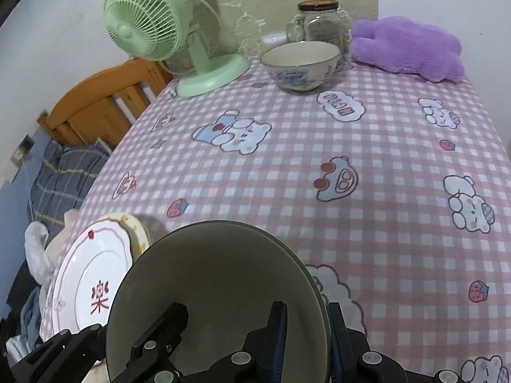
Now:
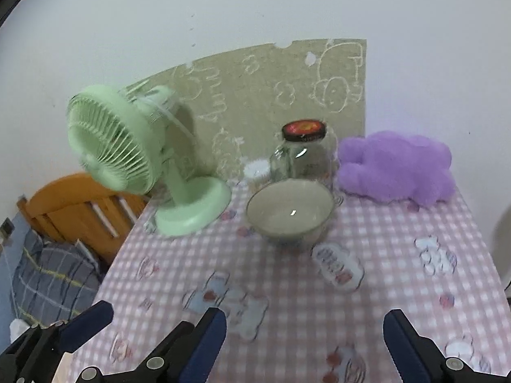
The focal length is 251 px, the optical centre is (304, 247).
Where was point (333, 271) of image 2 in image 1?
[336, 107]
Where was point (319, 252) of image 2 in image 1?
[325, 96]
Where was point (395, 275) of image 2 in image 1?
[396, 116]
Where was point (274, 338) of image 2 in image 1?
[272, 151]
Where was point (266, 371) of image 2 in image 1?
[259, 176]
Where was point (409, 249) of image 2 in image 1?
[412, 103]
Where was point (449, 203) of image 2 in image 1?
[458, 85]
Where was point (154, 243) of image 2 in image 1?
[173, 104]
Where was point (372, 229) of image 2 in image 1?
[378, 86]
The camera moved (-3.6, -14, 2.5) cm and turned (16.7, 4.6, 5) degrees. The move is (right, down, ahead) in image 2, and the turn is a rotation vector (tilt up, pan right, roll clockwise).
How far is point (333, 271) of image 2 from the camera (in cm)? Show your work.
Match in image 1: (336, 107)
Lens distortion: too large to triangulate
Depth ≈ 35.3 cm
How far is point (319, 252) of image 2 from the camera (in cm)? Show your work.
Match in image 1: (325, 96)
Lens distortion: too large to triangulate
Depth ≈ 37.9 cm
